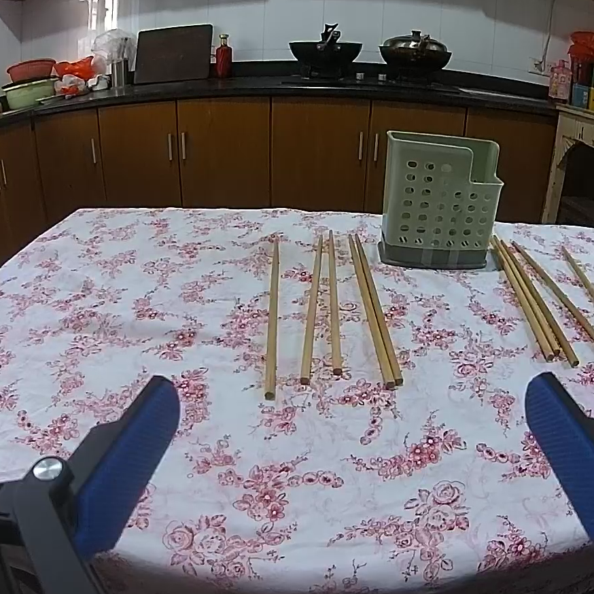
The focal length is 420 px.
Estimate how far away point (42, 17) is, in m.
1.614
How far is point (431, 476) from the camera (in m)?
0.227
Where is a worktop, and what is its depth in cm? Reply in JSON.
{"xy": [17, 338], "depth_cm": 29.1}
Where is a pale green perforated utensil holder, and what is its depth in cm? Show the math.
Position in the image: (442, 198)
Opposite edges: (383, 197), (497, 207)
Apparent size = sqrt((497 - 383)^2 + (207 - 197)^2) = 114 px
Real size ≈ 13.1 cm
Distance from the camera = focal length * real size / apparent size = 420 * 13.1 / 114 = 48.3 cm
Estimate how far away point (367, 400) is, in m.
0.285
